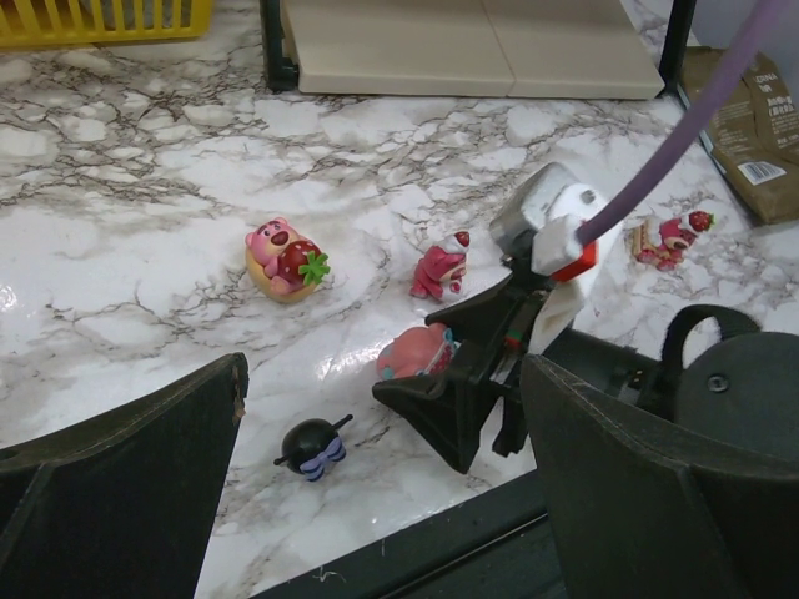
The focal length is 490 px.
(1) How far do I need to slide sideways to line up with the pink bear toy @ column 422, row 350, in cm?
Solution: Right 2.0 cm.
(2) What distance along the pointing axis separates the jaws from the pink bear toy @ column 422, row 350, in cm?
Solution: Approximately 10.8 cm.
